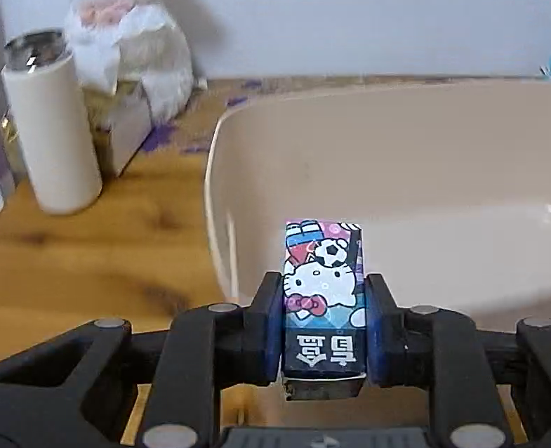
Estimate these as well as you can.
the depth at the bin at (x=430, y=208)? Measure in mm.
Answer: 396 millimeters
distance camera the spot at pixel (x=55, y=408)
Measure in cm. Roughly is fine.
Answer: 7 centimeters
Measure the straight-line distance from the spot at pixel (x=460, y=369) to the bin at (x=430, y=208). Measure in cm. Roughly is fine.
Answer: 33 centimeters
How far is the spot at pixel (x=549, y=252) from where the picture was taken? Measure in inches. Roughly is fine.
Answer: 14 inches
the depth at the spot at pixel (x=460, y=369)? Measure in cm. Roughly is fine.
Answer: 8 centimeters
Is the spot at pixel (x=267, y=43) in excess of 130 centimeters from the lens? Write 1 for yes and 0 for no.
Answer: 0
